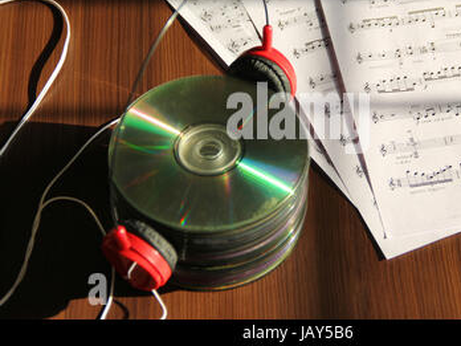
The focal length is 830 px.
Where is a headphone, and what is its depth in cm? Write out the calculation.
Position in the image: (147, 241)
Edges: (126, 279), (272, 29)
Size in pixels = √((272 − 126)² + (279 − 29)²) = 290 px
Real size ≈ 17.2 cm
Distance from the camera = focal length × real size / size in pixels = 830 × 17.2 / 290 = 49.2 cm
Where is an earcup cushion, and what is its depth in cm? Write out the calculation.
Position in the image: (260, 72)
Edges: (233, 61), (290, 85)
Size in pixels = √((290 − 233)² + (85 − 61)²) = 62 px
Real size ≈ 4.1 cm
Distance from the camera = focal length × real size / size in pixels = 830 × 4.1 / 62 = 54.9 cm
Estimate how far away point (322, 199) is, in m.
0.60
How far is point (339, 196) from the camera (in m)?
0.60
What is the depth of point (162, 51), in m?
0.65
